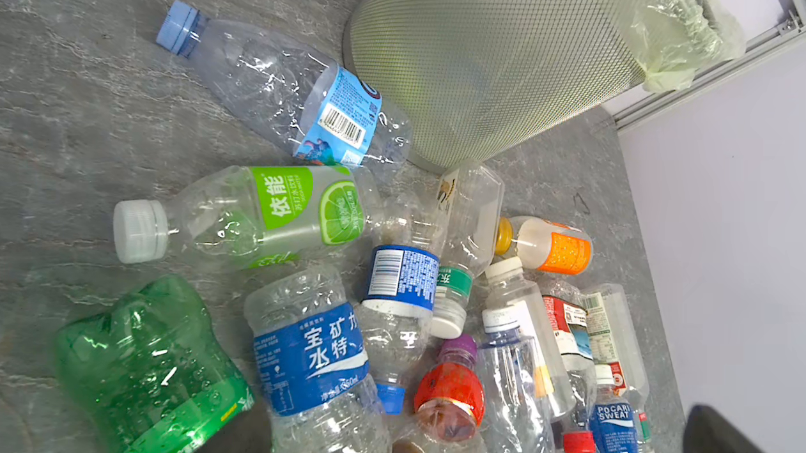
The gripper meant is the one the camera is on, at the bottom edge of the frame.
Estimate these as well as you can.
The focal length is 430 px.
1. From the jaws, how far left or right is the green bottle near [148, 373]?
The off-center distance of the green bottle near [148, 373] from the gripper centerline is 14.6cm to the left.
